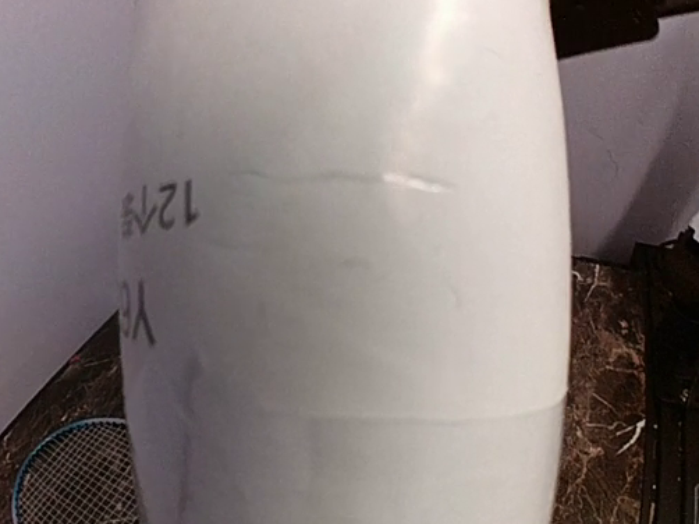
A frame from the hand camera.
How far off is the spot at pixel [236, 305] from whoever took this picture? around 46 millimeters
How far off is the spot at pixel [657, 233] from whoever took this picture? around 656 millimeters
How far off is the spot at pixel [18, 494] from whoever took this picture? around 405 millimeters
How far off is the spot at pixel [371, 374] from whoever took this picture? around 44 millimeters
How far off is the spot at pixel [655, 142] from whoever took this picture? around 583 millimeters
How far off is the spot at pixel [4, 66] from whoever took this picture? around 453 millimeters
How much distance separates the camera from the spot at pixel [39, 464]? around 440 millimeters
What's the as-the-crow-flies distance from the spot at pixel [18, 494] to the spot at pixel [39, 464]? around 46 millimeters
